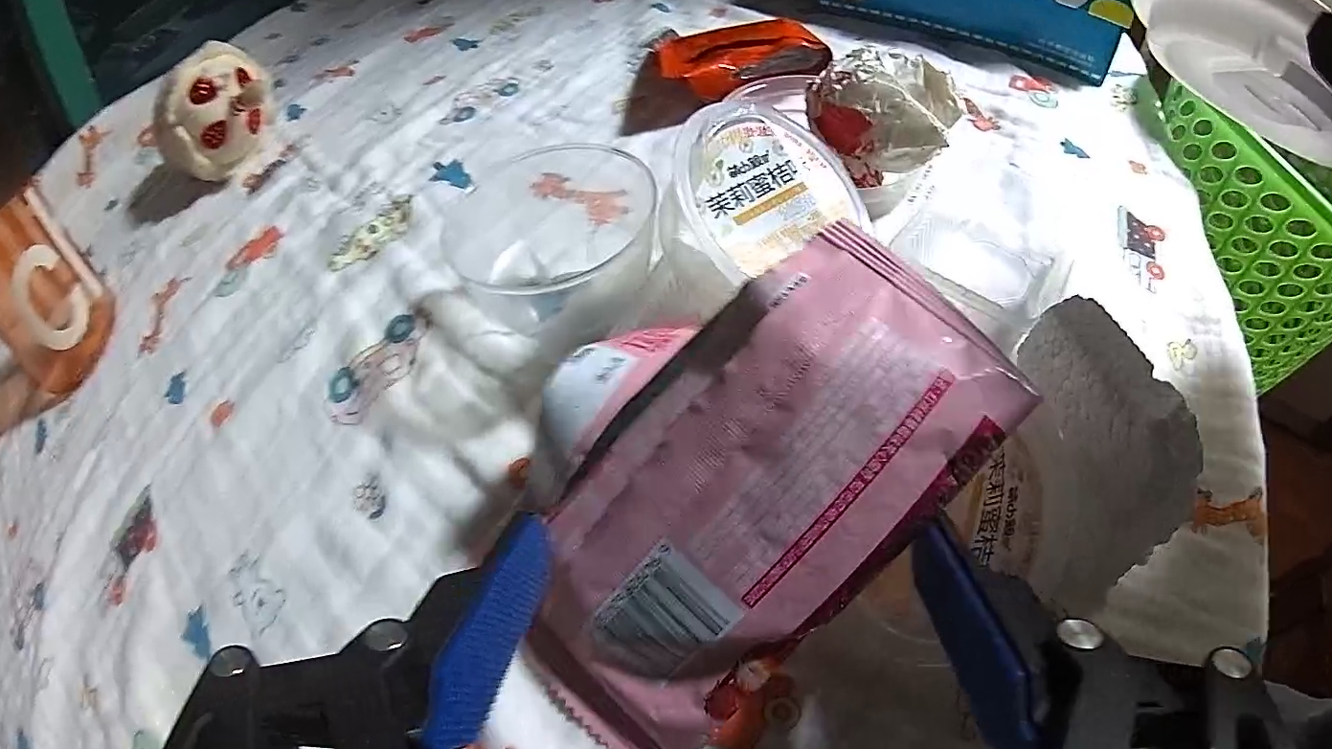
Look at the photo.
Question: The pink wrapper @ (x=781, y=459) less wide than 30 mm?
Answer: nope

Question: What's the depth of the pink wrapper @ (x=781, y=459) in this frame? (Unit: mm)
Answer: approximately 104 mm

